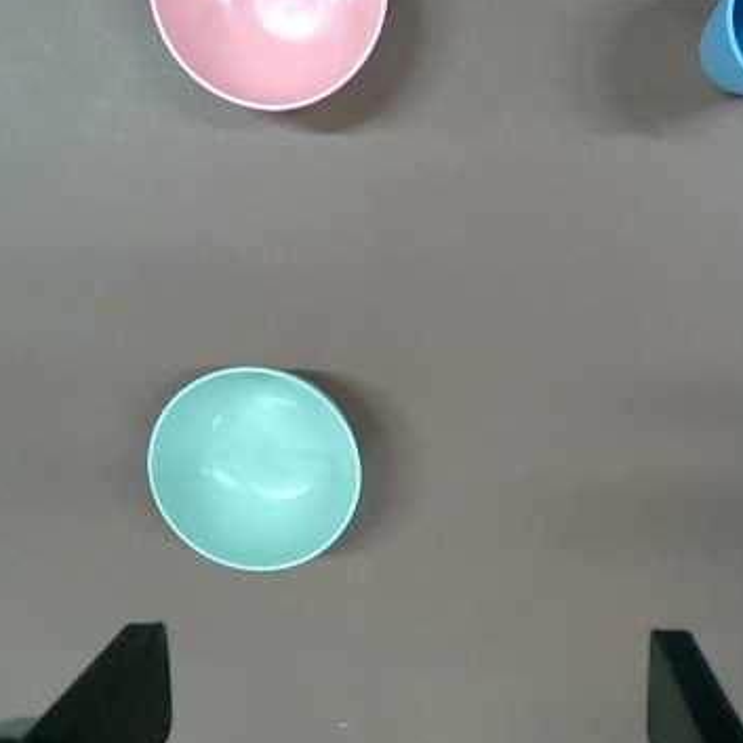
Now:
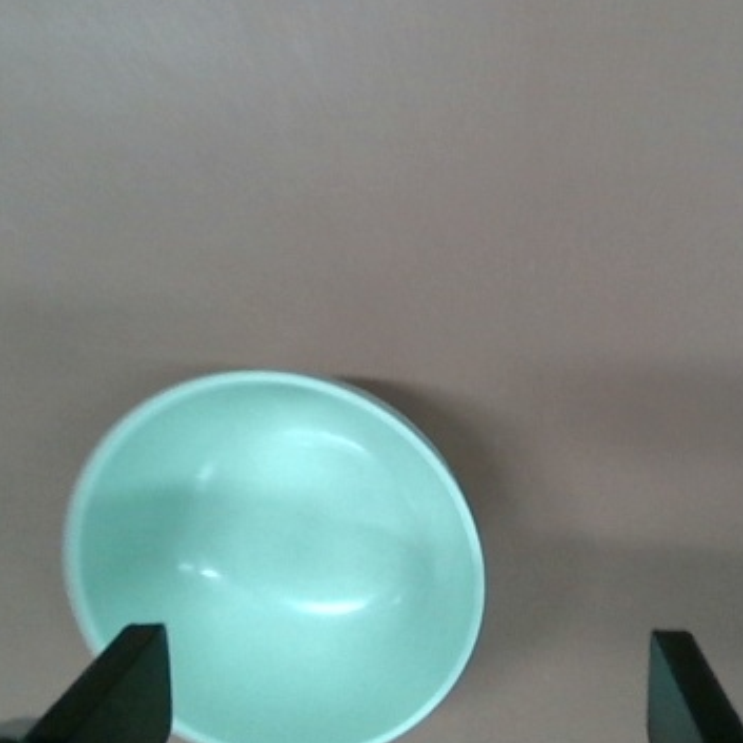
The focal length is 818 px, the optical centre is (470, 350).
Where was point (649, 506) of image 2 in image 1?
[455, 432]
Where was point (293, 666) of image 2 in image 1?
[266, 526]
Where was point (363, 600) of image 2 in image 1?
[303, 490]
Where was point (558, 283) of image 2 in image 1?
[399, 314]
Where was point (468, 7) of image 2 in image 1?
[343, 174]
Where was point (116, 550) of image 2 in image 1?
[170, 464]
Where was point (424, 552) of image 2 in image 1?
[334, 461]
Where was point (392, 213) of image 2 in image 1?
[309, 281]
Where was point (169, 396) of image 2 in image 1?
[196, 381]
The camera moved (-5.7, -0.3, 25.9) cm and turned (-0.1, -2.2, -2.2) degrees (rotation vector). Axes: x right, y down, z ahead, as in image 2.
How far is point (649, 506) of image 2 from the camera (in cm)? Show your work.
Match in image 1: (455, 432)
Lens distortion: small
Corrected for the turn = (455, 432) rotated by (0.1, 2.2, 2.2) degrees = (483, 431)
Disparity in x = 483 - 649 = -166 px
Pixels from centre = 483 - 470 = 13 px
Depth = (focal length * move right - pixels from centre * move ahead) / disparity = (818 * (-5.7) - 13 * 25.9) / (-166) = (-4662.6 - 336.7) / (-166) = -4999.3 / (-166) = 30.1 cm
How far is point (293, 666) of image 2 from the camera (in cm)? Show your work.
Match in image 1: (266, 526)
Lens distortion: small
Corrected for the turn = (266, 526) rotated by (0.1, 2.2, 2.2) degrees = (293, 516)
Disparity in y = 516 - 666 = -150 px
Pixels from centre = 516 - 350 = 166 px
Depth = (focal length * move down - pixels from centre * move ahead) / disparity = (818 * (-0.3) - 166 * 25.9) / (-150) = (-245.4 - 4299.4) / (-150) = -4544.8 / (-150) = 30.3 cm
